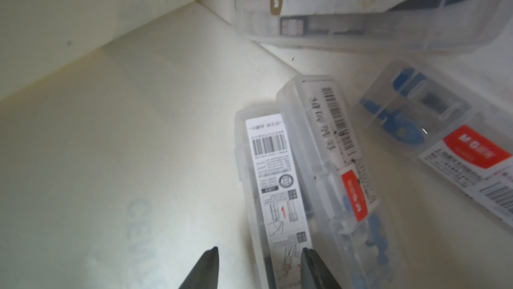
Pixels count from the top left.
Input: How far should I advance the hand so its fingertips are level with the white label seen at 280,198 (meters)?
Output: 0.030 m
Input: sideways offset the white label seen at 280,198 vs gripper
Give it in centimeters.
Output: 1.3 cm right
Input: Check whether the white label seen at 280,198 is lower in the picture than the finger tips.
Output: no
